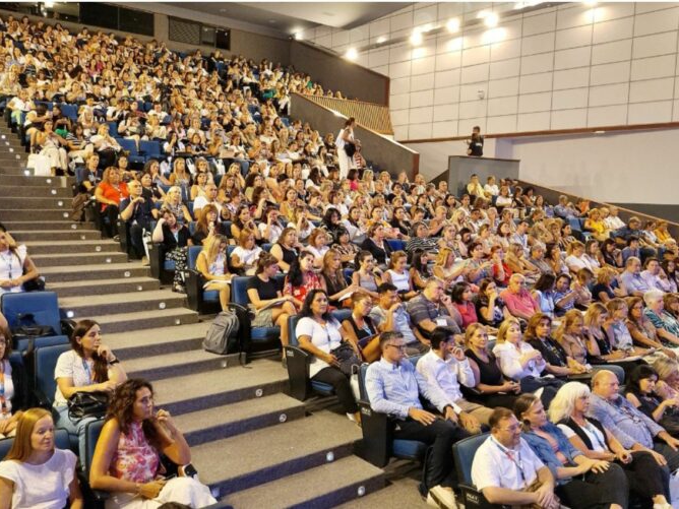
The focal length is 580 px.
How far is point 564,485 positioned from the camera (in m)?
3.09

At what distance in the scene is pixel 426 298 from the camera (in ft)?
15.5

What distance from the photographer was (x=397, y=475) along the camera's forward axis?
3599 mm

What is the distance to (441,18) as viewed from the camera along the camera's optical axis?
13305mm

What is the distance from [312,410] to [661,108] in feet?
30.4

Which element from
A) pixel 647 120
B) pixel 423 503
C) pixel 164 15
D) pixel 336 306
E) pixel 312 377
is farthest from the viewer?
pixel 164 15

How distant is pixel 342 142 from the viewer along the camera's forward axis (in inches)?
378

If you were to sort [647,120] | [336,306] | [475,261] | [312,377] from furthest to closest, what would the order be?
1. [647,120]
2. [475,261]
3. [336,306]
4. [312,377]

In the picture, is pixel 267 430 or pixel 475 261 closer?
pixel 267 430

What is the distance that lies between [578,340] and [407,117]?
10.6 m

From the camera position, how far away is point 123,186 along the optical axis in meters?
6.15

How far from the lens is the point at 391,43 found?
14.8 m

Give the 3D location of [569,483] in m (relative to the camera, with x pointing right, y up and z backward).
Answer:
(1.21, -1.21, -3.09)

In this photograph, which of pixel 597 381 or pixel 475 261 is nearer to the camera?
pixel 597 381

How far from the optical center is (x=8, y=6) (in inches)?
522

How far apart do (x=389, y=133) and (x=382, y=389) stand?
1218 cm

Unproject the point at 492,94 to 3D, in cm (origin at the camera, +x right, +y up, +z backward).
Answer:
(331, 346, -1267)

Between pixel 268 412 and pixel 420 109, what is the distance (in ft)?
38.2

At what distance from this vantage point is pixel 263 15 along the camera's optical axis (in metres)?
16.3

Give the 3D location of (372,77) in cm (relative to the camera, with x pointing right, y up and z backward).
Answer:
(86, 459, -1512)

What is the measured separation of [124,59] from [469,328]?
10355mm

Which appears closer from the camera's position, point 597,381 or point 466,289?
point 597,381

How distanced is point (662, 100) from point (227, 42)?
11.7m
